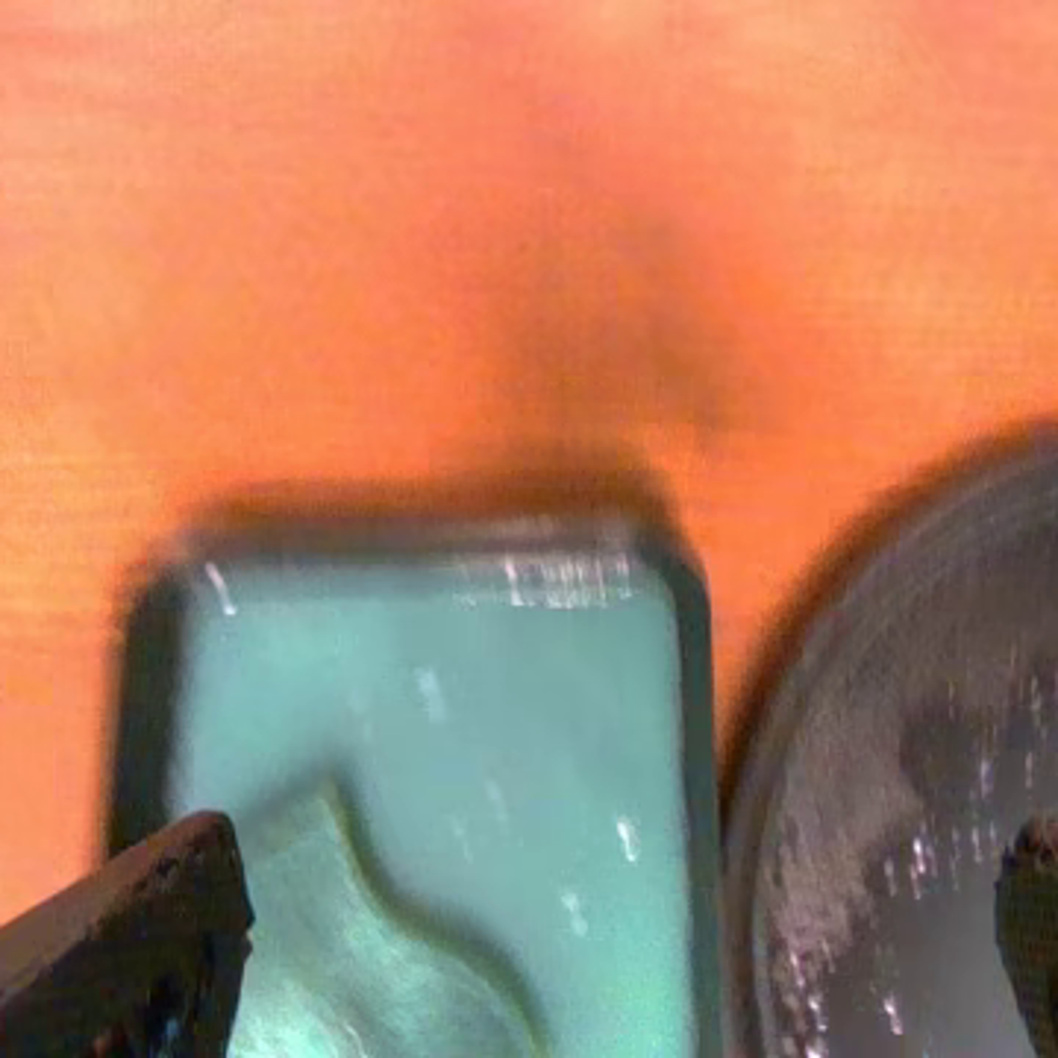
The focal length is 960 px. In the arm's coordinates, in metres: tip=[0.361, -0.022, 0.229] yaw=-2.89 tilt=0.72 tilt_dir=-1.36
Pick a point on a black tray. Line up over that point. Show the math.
Black tray: pixel (856, 768)
Spot straight below the gripper: (598, 812)
Offset right in the image ≈ 0.086 m
Offset up in the image ≈ 0.015 m
Image right, in the arm's axes = (cos(yaw), sin(yaw)) = (cos(-2.89), sin(-2.89)) = (-0.969, -0.249)
Image up, in the arm's axes = (-sin(yaw), cos(yaw)) = (0.249, -0.969)
Move = offset right * image right + offset up * image up = 0.086 * (-0.969, -0.249) + 0.015 * (0.249, -0.969) = (-0.080, -0.036) m
Target = tip + move = (0.361, -0.022) + (-0.080, -0.036) = (0.281, -0.058) m
Length of the move = sqrt((-0.080)^2 + (-0.036)^2) = 0.088 m
Lined up before moving (within 0.02 m)? 0.088 >= 0.02, so no
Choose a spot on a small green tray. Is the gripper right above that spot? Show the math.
Small green tray: pixel (439, 706)
Spot straight below the gripper: (598, 812)
Offset right in the image ≈ -0.054 m
Offset up in the image ≈ 0.035 m
Image right, in the arm's axes = (cos(yaw), sin(yaw)) = (cos(-2.89), sin(-2.89)) = (-0.969, -0.249)
Image up, in the arm's axes = (-sin(yaw), cos(yaw)) = (0.249, -0.969)
Move = offset right * image right + offset up * image up = -0.054 * (-0.969, -0.249) + 0.035 * (0.249, -0.969) = (0.061, -0.020) m
Target = tip + move = (0.361, -0.022) + (0.061, -0.020) = (0.422, -0.042) m
Length of the move = sqrt(0.061^2 + (-0.020)^2) = 0.064 m
Lined up (within 0.02 m)? 0.064 >= 0.02, so no
